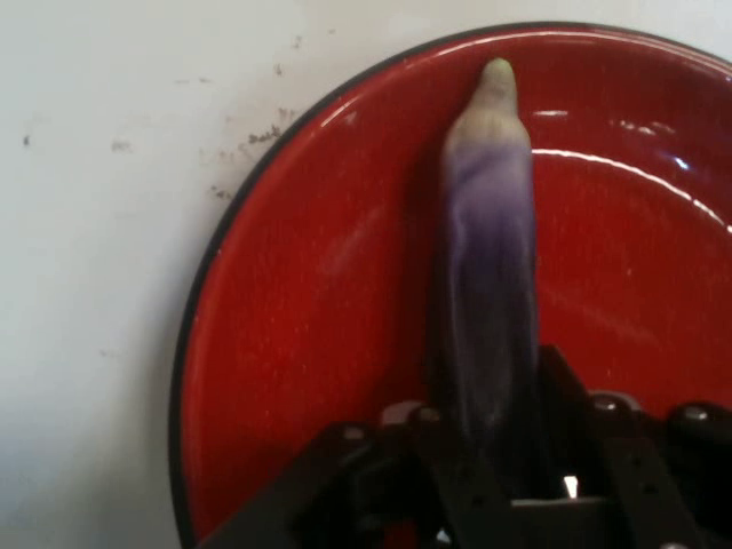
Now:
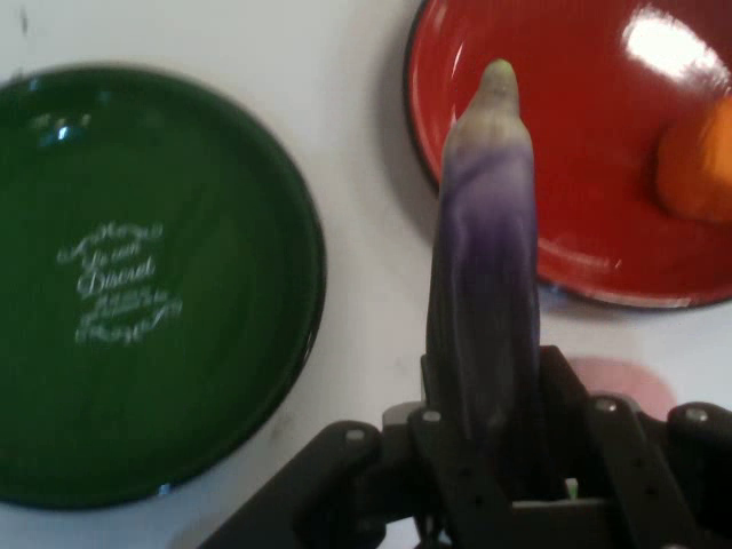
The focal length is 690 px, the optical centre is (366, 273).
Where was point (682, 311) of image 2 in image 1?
out of view
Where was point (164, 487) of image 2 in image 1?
out of view
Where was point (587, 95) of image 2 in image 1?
hidden
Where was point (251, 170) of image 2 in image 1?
out of view
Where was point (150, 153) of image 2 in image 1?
out of view
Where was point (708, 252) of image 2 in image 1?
out of view
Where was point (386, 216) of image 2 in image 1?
out of view
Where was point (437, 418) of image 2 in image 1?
on the gripper
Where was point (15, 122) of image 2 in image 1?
out of view
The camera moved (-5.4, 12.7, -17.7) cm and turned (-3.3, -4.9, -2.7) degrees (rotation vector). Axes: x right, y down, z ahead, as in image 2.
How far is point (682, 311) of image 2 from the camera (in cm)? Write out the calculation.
In image 1: out of view, so can't triangulate
Depth ≈ 37.8 cm
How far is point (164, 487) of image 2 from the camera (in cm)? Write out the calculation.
In image 1: out of view, so can't triangulate
Depth ≈ 30.7 cm
